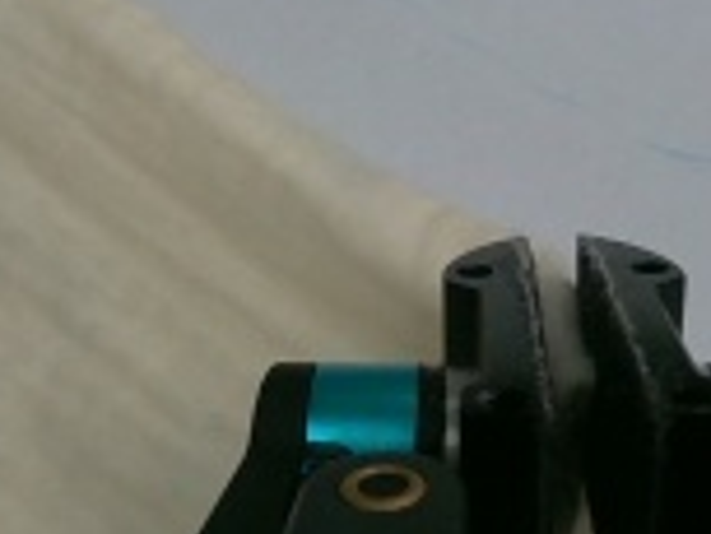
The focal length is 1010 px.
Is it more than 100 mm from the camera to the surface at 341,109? yes
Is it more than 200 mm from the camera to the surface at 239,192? no
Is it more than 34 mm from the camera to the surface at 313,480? yes
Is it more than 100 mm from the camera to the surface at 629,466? no
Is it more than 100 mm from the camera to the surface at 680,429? no
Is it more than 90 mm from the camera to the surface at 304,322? yes
